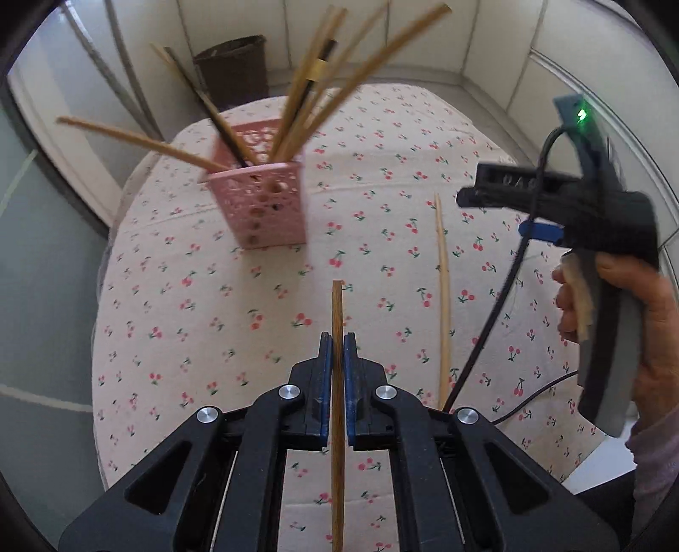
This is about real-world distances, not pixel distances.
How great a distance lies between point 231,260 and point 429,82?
50.94 inches

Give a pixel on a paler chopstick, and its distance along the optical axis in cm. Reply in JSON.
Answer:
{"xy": [442, 289], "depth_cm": 22.9}

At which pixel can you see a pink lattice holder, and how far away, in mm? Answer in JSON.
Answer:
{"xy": [265, 208], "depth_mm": 199}

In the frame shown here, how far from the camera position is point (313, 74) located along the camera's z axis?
6.22 inches

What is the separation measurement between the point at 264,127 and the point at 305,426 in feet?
0.732

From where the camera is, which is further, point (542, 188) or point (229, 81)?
point (229, 81)

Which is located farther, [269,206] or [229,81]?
[229,81]

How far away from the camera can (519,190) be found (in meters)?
0.126

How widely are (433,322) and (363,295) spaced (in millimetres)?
66

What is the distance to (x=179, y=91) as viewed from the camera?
2.033 feet

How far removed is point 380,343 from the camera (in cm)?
20.9

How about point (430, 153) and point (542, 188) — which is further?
point (430, 153)

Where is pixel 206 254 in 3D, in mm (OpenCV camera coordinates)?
(-139, -23, 246)

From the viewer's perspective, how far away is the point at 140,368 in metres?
0.191

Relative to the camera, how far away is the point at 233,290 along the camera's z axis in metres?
0.229

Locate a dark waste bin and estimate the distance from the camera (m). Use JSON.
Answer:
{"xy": [234, 68], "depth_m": 0.578}

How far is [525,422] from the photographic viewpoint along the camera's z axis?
0.170 metres

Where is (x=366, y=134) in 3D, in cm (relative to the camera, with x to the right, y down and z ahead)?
(3.6, -19.3, 31.6)

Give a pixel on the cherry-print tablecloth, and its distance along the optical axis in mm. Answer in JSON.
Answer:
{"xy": [204, 323], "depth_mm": 215}

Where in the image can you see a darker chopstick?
(338, 310)

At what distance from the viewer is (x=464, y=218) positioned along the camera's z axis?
0.867 feet

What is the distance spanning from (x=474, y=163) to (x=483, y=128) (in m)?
0.750
